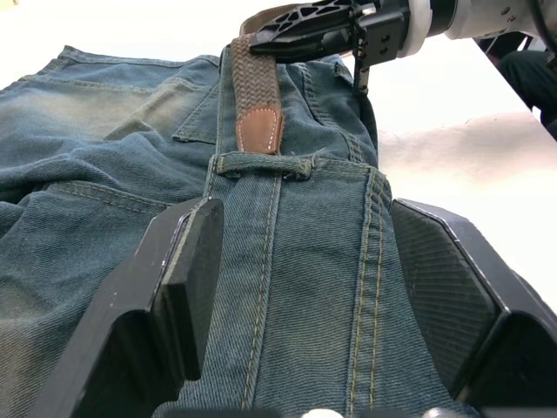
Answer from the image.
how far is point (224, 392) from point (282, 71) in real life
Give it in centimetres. Approx. 23.2 centimetres.
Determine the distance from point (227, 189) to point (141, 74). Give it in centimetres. Approx. 25.2 centimetres.
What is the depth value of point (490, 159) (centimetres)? Approx. 26.8 centimetres.
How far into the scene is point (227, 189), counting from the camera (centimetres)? Approx. 20.3 centimetres.
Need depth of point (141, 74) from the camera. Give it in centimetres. Approx. 37.7 centimetres.
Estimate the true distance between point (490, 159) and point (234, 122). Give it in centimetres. Approx. 20.2 centimetres.
